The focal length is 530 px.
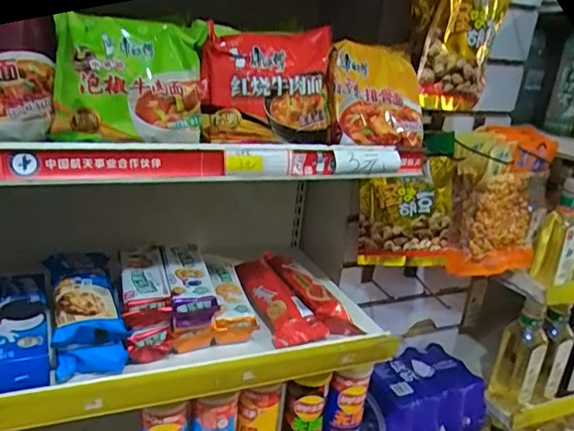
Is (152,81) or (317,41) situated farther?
(317,41)

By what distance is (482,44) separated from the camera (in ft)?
2.437

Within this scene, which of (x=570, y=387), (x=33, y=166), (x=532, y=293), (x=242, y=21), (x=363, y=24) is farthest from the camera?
(x=570, y=387)

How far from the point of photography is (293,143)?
1.946 feet

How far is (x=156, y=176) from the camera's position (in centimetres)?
54.2

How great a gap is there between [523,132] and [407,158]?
0.398 meters

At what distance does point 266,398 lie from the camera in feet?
2.476

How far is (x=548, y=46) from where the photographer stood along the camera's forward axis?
101.0 cm

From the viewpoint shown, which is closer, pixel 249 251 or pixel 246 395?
pixel 246 395

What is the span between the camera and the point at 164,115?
21.25 inches

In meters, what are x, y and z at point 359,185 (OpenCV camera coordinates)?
(0.122, -0.051, 0.892)

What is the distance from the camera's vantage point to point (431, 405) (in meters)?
0.949

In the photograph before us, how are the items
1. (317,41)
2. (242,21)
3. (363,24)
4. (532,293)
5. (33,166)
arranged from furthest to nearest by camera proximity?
(532,293)
(363,24)
(242,21)
(317,41)
(33,166)

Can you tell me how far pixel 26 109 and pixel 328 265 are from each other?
0.671 metres

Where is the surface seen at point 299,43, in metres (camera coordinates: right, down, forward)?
(0.014, -0.197, 0.599)

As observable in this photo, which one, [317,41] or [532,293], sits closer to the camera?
[317,41]

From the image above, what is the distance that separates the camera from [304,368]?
27.52 inches

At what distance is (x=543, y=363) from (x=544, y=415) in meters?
0.137

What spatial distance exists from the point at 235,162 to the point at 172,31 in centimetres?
14.5

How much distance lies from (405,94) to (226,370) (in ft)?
1.363

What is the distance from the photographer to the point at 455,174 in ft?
2.965

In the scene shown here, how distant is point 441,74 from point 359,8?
186 millimetres

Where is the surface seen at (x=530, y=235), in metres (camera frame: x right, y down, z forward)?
(0.479, 0.039, 1.035)
